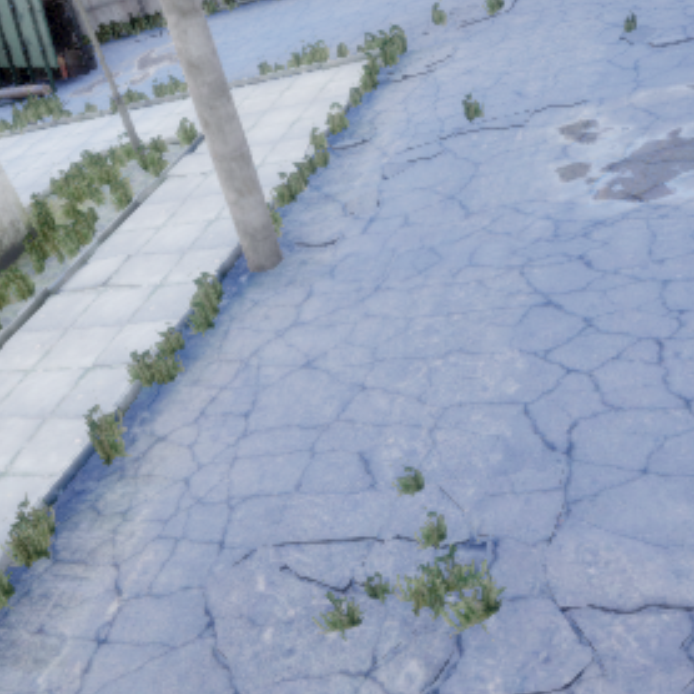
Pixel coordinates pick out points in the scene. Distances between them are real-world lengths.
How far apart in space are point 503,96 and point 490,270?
5.75m

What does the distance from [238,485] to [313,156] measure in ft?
27.4

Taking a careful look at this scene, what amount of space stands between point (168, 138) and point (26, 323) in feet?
22.2

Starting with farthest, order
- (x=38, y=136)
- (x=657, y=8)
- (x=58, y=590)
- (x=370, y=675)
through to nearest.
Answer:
(x=38, y=136) > (x=657, y=8) > (x=58, y=590) > (x=370, y=675)

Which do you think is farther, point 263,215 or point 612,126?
point 612,126

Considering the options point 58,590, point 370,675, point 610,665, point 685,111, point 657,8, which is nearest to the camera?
point 610,665

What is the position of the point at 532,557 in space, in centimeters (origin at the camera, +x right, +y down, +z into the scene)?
(137, 159, 587)

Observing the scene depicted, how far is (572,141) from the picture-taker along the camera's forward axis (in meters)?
12.1

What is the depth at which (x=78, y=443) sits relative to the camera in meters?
8.73

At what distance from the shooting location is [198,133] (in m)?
17.0

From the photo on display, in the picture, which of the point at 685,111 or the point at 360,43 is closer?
the point at 685,111

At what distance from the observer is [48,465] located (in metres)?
8.50

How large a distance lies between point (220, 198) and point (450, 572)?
9729 mm

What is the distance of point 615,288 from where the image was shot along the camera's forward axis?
869cm

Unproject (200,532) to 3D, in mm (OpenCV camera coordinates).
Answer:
(-1334, 1701, 6977)

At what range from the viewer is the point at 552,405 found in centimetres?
733

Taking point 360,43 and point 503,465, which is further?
point 360,43

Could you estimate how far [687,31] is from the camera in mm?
14521

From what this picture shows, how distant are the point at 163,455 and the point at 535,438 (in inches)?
146

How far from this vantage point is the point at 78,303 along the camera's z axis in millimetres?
11939

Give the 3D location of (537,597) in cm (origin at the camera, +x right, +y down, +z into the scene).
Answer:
(135, 180, 556)

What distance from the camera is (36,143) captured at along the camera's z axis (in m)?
20.8

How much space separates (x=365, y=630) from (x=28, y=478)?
4.60 metres
